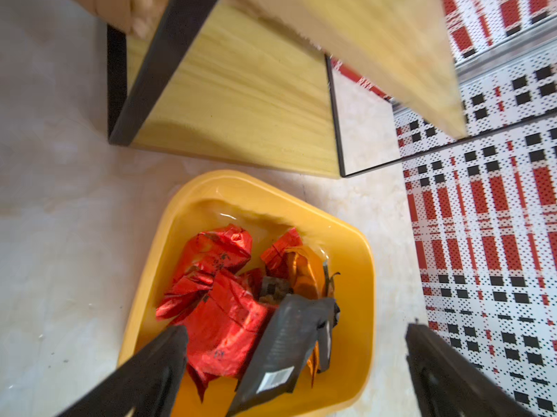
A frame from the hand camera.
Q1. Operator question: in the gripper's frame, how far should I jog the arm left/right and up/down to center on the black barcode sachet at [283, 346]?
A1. You'd move 0.8 cm left and 8.1 cm down.

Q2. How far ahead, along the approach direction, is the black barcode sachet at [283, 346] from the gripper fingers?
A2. 5.1 cm along the approach axis.

